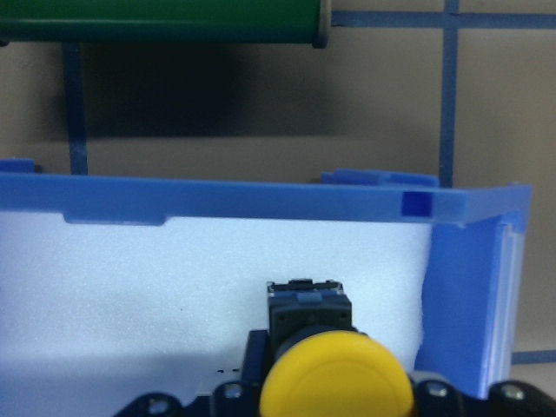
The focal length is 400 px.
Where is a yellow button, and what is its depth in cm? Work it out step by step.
Location: (336, 373)
Edge pixels: (269, 373), (405, 373)
Size in the image = 405 - 269 = 136 px
Real size ≈ 3.9 cm
Distance = focal length · real size / size in the image = 400 · 3.9 / 136 = 11.5 cm
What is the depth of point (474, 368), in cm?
22.0
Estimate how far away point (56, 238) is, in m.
0.23
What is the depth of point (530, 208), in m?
0.28
